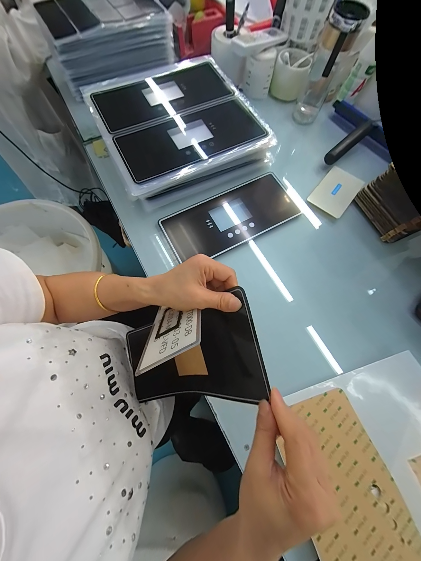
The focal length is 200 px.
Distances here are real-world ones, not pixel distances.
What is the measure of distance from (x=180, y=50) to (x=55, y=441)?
33.32 inches

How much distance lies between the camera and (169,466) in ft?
2.647

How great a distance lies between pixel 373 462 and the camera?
284mm

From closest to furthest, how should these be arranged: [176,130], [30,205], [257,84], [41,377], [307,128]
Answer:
[41,377] < [176,130] < [257,84] < [307,128] < [30,205]

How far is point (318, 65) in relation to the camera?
433mm

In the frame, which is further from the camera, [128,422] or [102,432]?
[128,422]

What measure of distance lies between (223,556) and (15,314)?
0.312m

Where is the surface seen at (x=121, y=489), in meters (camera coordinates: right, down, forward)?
(-0.079, 0.185, 0.180)

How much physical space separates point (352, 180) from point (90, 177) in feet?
3.353

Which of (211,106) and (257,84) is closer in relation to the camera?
(211,106)

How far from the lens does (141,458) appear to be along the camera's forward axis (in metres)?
0.210

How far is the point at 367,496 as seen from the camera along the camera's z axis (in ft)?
0.885

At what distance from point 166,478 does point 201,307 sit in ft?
2.935

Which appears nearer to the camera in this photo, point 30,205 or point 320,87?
point 320,87

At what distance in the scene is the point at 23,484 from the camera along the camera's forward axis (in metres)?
0.134

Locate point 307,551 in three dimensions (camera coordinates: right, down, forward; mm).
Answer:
(134, 374, 284)

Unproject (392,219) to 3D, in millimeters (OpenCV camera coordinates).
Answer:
(371, -125, 404)

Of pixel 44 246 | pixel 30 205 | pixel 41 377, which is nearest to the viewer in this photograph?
pixel 41 377

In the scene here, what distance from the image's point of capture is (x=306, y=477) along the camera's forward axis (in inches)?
5.96

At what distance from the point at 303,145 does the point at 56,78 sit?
2.711 feet

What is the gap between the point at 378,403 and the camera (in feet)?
1.048

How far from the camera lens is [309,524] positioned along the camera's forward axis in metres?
0.146

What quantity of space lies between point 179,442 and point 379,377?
25.20 inches
